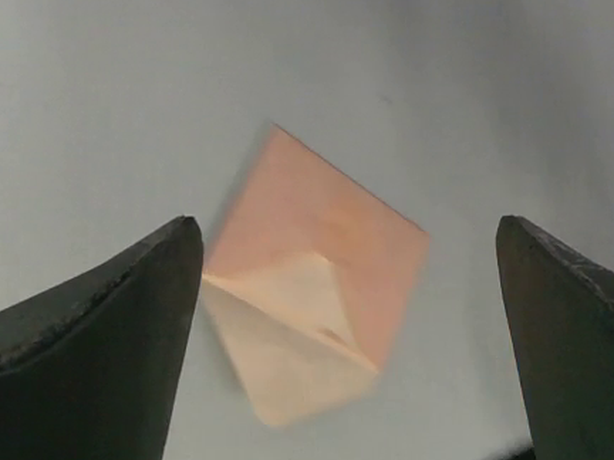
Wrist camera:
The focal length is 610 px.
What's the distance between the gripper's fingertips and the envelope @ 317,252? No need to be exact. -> 28 cm
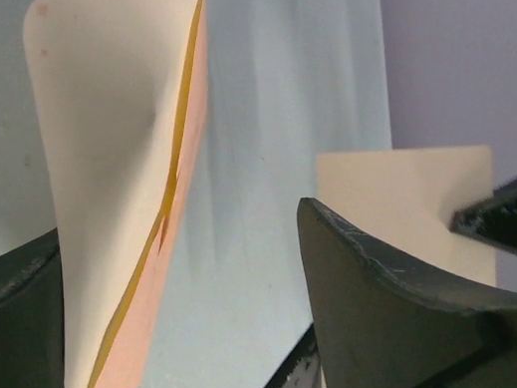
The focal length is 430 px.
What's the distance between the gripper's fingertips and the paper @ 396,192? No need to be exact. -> 15 cm
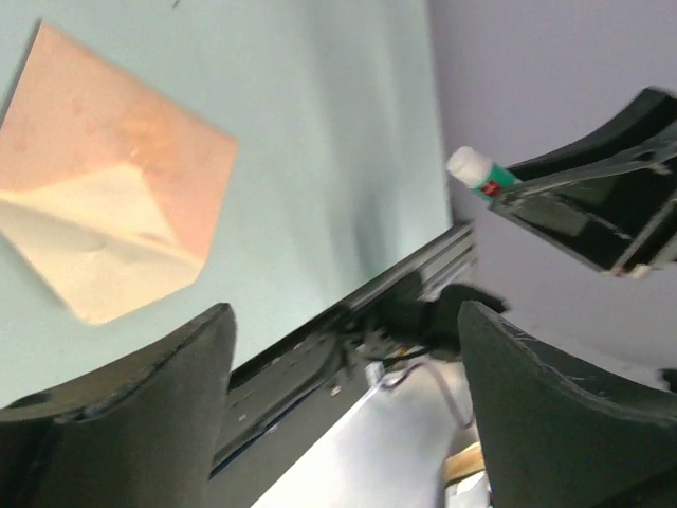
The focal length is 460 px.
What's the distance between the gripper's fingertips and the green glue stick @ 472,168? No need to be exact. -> 13 cm
